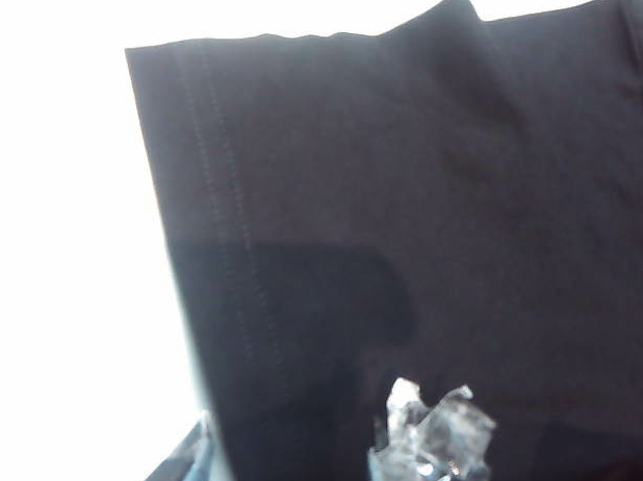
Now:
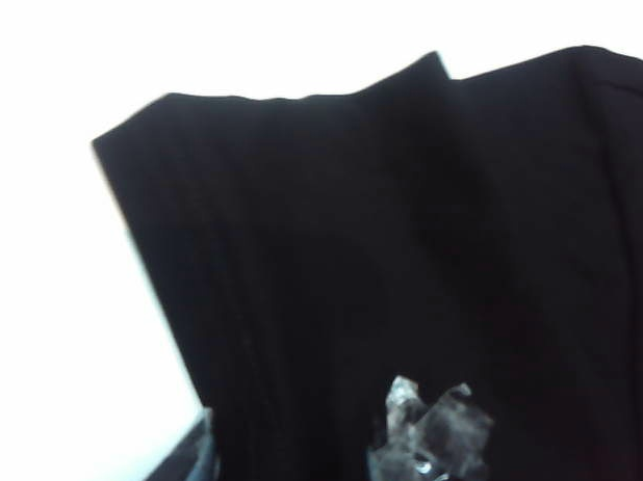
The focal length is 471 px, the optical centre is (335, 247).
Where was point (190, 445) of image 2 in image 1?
on the gripper
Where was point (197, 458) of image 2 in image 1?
on the gripper
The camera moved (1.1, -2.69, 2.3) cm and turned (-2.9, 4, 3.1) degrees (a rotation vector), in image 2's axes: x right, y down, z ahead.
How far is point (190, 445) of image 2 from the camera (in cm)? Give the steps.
In image 1: it moves with the camera, so can't triangulate
Depth by eye ≈ 8.5 cm
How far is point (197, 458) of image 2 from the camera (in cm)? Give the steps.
In image 1: it moves with the camera, so can't triangulate
Depth by eye ≈ 8.4 cm
